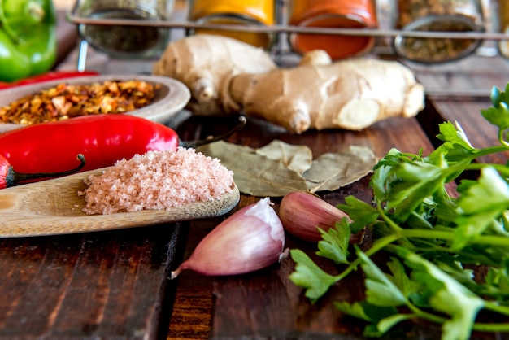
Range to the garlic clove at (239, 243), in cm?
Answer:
23.7
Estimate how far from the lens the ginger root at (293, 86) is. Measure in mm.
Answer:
336
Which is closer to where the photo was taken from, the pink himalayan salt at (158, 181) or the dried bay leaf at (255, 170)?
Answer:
pink himalayan salt
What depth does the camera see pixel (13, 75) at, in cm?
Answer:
40.1
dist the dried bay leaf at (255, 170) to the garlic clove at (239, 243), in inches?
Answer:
2.4
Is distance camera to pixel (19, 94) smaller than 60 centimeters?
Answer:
Yes
